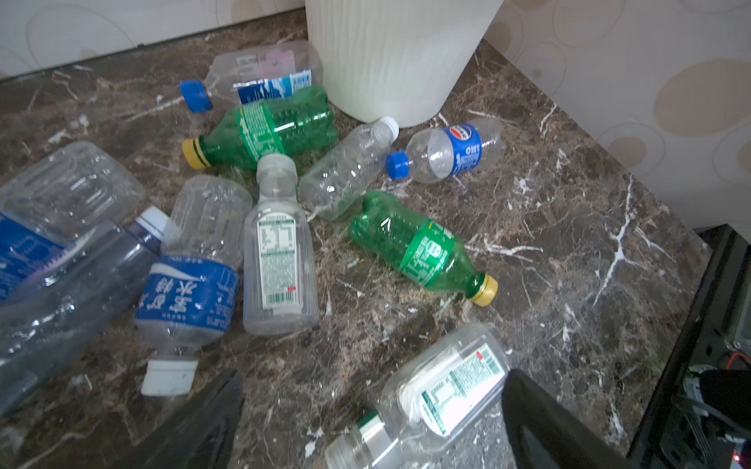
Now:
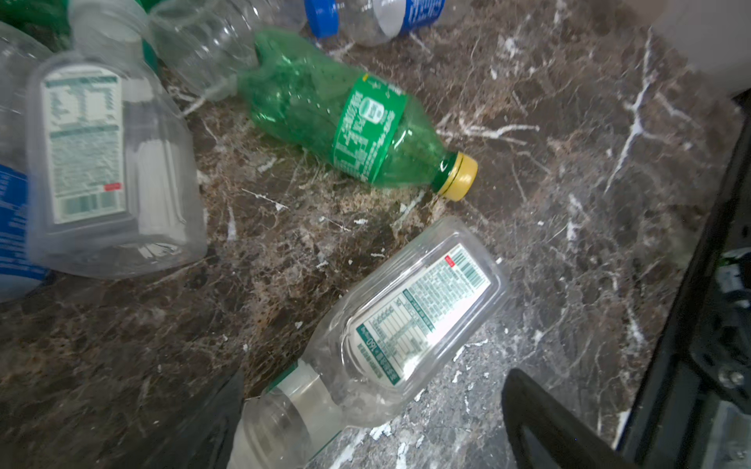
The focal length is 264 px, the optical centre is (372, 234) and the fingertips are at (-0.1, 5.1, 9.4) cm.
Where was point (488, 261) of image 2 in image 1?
[503, 357]
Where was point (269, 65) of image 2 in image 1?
[371, 212]
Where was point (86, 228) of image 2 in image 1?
[277, 312]
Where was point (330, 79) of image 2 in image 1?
[407, 224]
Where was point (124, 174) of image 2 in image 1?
[297, 280]
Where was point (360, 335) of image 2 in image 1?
[424, 398]
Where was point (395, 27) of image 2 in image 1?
[445, 174]
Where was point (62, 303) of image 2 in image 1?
[224, 347]
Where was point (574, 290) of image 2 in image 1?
[567, 382]
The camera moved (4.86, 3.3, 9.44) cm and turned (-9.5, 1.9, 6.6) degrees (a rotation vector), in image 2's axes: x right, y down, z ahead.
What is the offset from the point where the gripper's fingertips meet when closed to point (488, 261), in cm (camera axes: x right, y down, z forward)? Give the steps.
In image 1: (503, 357)
Lens distortion: small, but non-square pixels can throw off triangulation
Depth by eye ≈ 14.4 cm
Right of the camera = (x - centre x) · depth / focal length = (488 - 372) · 14.4 / 264 = 6.3 cm
Down from the camera = (y - centre y) · depth / focal length = (261 - 234) · 14.4 / 264 = 1.5 cm
Offset = (right, down, depth) - fingertips = (6.3, 1.5, 14.4) - (-0.1, 5.1, 9.4) = (6.4, -3.6, 5.0) cm
Would closing now pinch that exact spot? no
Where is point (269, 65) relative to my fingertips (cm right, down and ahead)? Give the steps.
In image 1: (371, 212)
Lens distortion: small, but non-square pixels can throw off triangulation
Depth by eye ≈ 16.0 cm
Right of the camera ≈ -6.3 cm
Down from the camera ≈ -9.6 cm
Offset = (right, down, depth) - fingertips = (-6.3, -9.6, 16.0) - (-0.1, 5.1, 9.4) = (-6.2, -14.7, 6.6) cm
Would closing now pinch that exact spot? no
